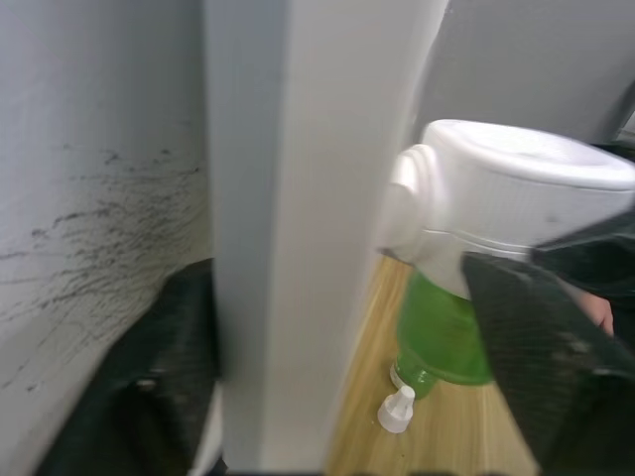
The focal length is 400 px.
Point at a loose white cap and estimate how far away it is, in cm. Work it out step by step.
Position in the image: (397, 409)
Edge pixels: (387, 430), (408, 387)
Size in the image = √((408 - 387)² + (430 - 387)²) = 48 px
Physical size ≈ 4.3 cm
Depth = focal length · physical size / size in the image = 400 · 4.3 / 48 = 35.8 cm
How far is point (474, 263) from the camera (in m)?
0.093
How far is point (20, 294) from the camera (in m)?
0.072
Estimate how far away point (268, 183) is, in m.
0.057
